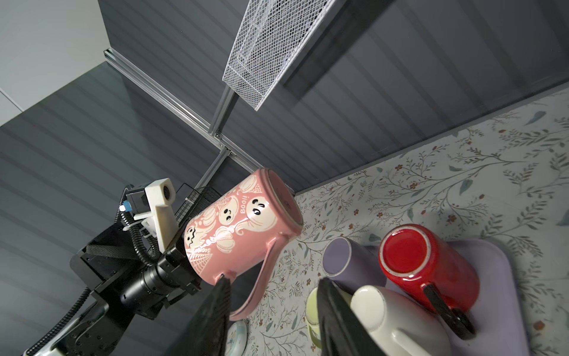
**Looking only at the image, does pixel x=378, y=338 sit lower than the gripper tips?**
Yes.

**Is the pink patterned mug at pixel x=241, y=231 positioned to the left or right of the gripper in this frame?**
Left.

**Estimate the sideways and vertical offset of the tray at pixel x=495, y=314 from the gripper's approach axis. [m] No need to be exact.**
Right 0.26 m; down 0.15 m.

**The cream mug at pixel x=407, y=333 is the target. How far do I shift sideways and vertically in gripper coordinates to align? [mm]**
Right 153 mm; down 164 mm.

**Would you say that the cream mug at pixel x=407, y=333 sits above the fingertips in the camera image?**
No.

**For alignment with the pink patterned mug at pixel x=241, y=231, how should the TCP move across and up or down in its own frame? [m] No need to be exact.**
Left 0.03 m; down 0.04 m.

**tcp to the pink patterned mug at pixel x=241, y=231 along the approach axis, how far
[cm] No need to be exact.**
8 cm.

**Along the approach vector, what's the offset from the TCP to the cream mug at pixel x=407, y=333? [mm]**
62 mm.

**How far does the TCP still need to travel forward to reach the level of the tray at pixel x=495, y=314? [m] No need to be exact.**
0.07 m.

